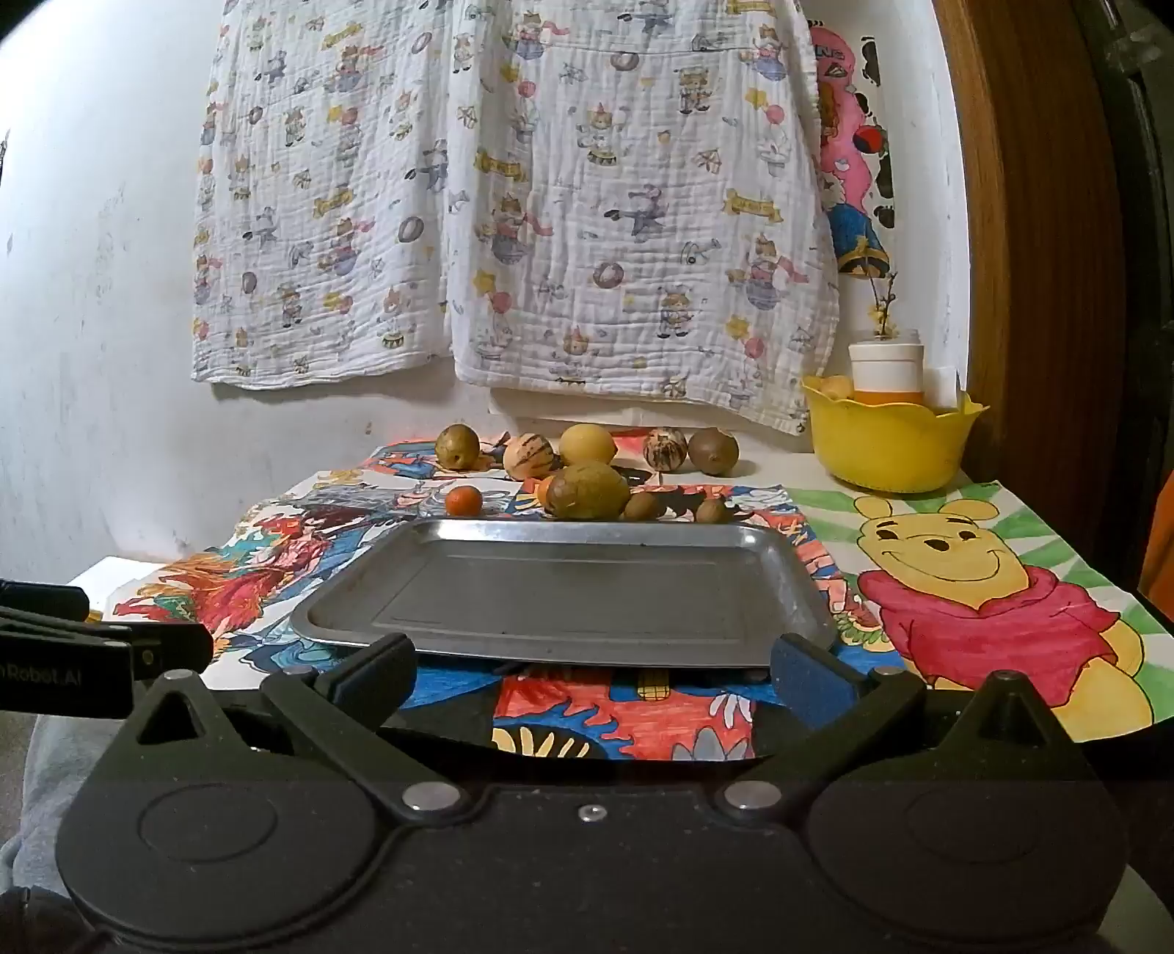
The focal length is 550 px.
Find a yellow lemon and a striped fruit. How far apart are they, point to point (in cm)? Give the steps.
Yellow lemon: pixel (585, 442), depth ≈ 59.3 cm
Striped fruit: pixel (527, 456), depth ≈ 56.3 cm
Difference across the image ≈ 6.2 cm
Depth difference = 59.3 − 56.3 = 3.0 cm
Distance = √(difference across the image² + depth difference²) = √(6.2² + 3.0²) = 6.9 cm
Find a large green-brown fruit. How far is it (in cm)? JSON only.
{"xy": [588, 490], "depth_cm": 43.7}
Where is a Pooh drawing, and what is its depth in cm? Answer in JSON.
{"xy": [976, 588], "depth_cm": 32.2}
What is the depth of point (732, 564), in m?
0.381
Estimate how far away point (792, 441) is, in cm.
65.6
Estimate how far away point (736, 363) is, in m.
0.617
